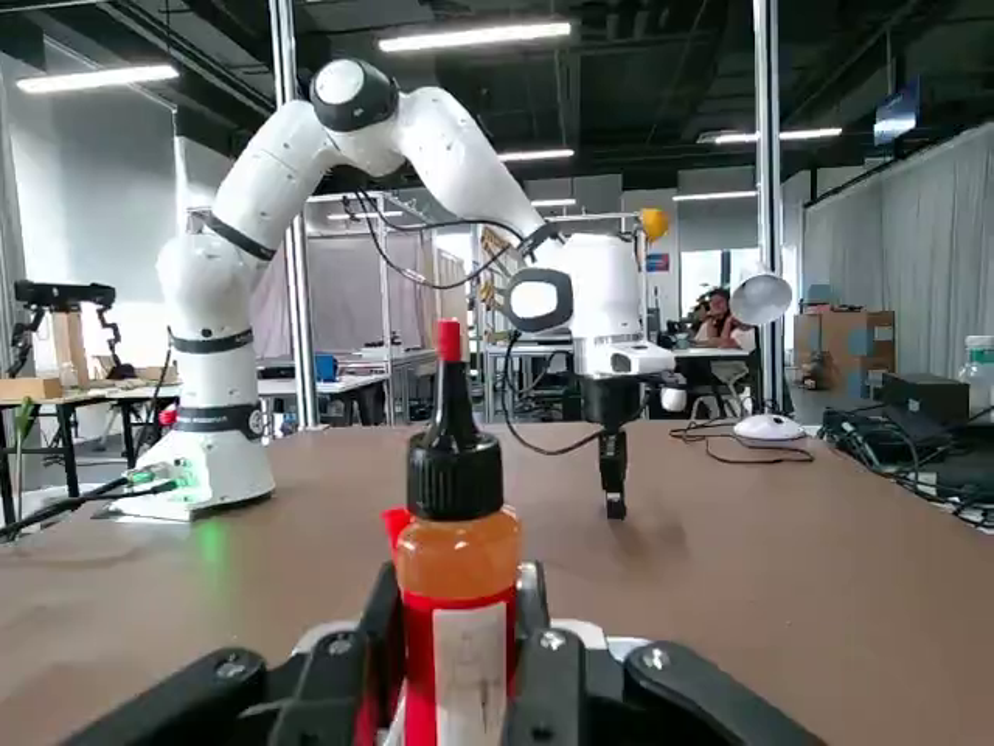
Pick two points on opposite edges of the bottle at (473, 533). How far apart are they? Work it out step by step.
Real size ≈ 2.5 cm
Opposite edges: (401, 533), (519, 533)
Apparent size = 519 - 401 = 118 px
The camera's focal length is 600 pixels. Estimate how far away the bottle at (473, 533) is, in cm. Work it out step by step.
Depth = focal length * real size / apparent size = 600 * 2.5 / 118 = 12.7 cm
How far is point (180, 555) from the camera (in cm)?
70.3
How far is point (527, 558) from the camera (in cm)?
65.8
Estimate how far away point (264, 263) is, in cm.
89.7
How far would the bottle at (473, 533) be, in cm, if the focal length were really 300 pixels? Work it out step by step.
Depth = focal length * real size / apparent size = 300 * 2.5 / 118 = 6.4 cm
